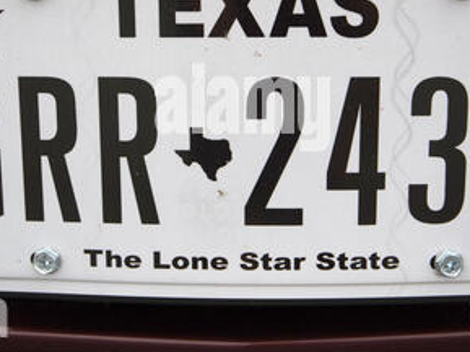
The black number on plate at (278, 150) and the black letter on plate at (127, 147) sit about seven centimetres from each other.
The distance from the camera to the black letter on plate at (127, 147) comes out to forty-seven centimetres.
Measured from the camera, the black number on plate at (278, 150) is forty-seven centimetres away.
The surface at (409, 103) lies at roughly forty-six centimetres from the camera.
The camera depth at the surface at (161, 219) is forty-eight centimetres.
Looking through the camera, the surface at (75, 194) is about forty-eight centimetres away.
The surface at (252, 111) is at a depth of forty-six centimetres.
